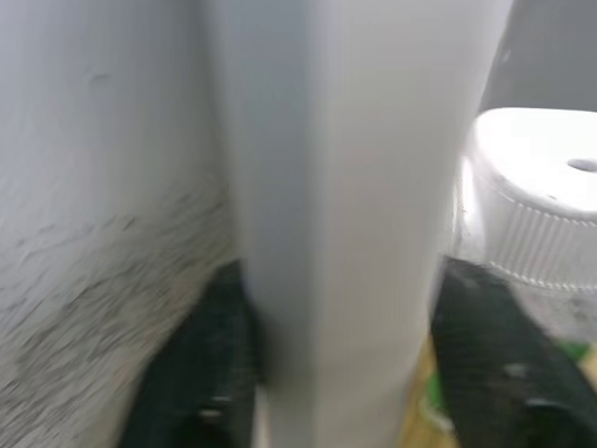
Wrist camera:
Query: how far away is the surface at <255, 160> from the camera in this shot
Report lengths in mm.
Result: About 58 mm.
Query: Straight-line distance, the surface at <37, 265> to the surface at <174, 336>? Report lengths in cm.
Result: About 3.3 cm.
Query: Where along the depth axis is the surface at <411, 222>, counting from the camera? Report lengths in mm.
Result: About 61 mm.
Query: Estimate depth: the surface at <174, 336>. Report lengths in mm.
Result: About 67 mm.
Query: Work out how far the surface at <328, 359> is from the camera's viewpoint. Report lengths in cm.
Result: About 7.2 cm.
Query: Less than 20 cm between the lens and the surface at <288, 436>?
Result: Yes.
